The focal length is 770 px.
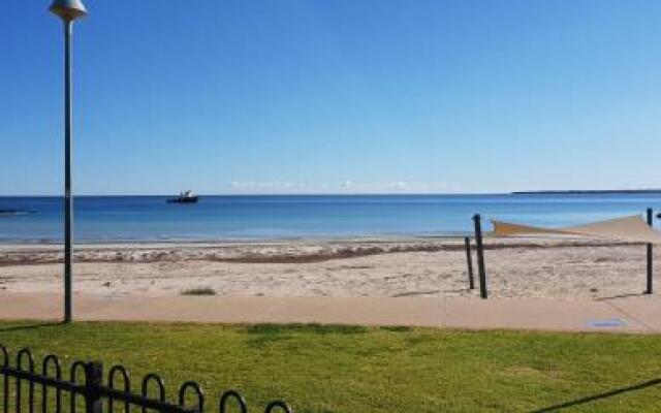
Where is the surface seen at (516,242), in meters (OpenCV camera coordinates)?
(9.11, 1.74, 37.41)

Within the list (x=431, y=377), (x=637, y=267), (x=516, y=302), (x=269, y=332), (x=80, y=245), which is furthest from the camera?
(x=80, y=245)

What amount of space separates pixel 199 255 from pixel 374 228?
2962 cm

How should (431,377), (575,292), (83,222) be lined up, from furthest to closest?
(83,222) → (575,292) → (431,377)

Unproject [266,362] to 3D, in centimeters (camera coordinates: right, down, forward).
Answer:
(-63, 155, 758)

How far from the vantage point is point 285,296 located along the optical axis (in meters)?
12.3

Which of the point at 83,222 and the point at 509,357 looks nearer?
the point at 509,357

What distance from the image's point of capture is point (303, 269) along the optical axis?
22.9 meters

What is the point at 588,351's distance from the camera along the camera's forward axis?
8008mm

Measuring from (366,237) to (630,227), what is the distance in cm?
3600

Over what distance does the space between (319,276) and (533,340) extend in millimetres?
12584

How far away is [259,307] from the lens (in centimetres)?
1117

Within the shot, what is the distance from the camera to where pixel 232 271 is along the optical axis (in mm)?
22750

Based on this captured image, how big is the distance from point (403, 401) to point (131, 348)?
3.47m

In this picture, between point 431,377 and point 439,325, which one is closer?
point 431,377

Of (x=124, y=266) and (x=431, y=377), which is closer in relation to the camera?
(x=431, y=377)

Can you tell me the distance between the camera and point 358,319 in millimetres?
10156

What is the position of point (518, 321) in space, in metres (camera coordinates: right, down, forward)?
(2.43, 1.49, 9.88)

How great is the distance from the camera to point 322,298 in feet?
39.6

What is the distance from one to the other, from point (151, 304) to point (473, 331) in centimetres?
500

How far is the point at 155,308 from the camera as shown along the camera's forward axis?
1116cm

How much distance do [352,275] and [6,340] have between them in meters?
13.2

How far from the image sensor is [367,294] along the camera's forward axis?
16.3 metres
